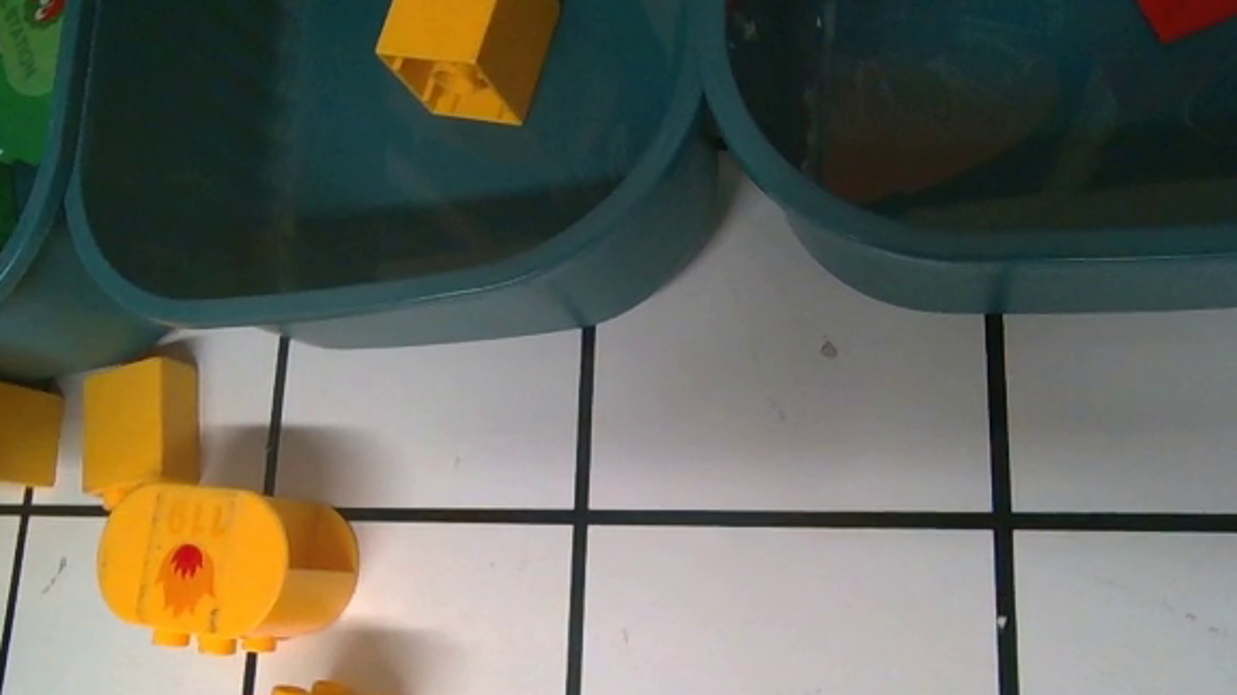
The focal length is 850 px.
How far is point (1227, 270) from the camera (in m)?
0.142
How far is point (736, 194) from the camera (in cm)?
22.2
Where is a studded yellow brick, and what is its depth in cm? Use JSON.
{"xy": [140, 405], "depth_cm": 25.6}
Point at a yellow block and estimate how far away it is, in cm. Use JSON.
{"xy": [474, 7], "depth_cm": 21.8}
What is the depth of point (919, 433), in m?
0.197
